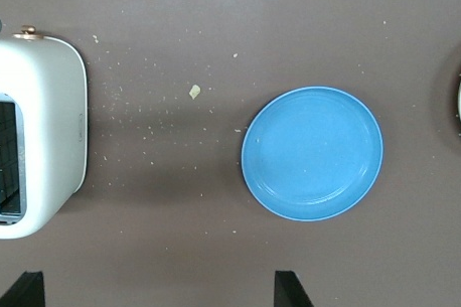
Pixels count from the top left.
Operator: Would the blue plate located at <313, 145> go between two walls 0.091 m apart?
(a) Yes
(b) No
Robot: b
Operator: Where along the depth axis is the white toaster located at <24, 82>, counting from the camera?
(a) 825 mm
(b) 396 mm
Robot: b
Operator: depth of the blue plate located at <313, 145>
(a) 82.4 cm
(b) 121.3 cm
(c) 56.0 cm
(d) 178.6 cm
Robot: c
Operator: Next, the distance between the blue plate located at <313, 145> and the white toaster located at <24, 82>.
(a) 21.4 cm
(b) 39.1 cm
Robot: b
